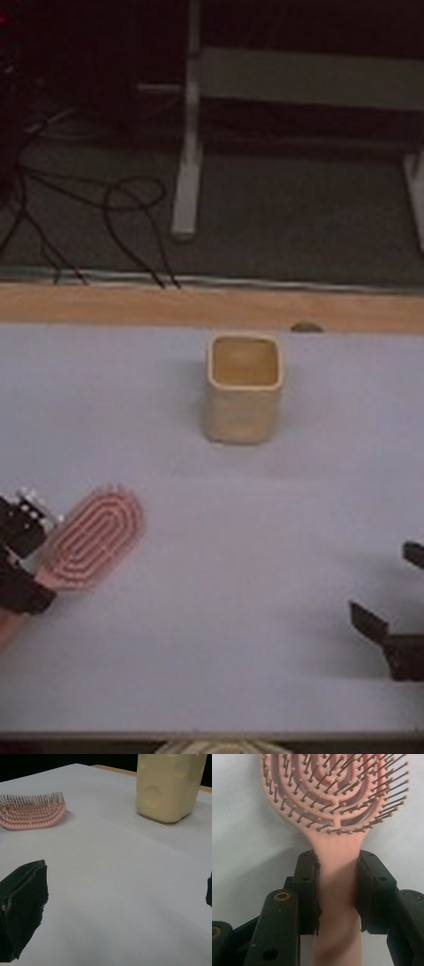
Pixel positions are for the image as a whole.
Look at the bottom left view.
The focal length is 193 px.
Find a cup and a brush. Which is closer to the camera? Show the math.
Cup: pixel (171, 785), depth ≈ 26.5 cm
Brush: pixel (29, 811), depth ≈ 33.3 cm
Comparison: 26.5 < 33.3
Closer: cup
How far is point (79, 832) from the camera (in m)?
0.302
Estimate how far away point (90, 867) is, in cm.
23.5
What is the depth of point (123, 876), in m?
0.221
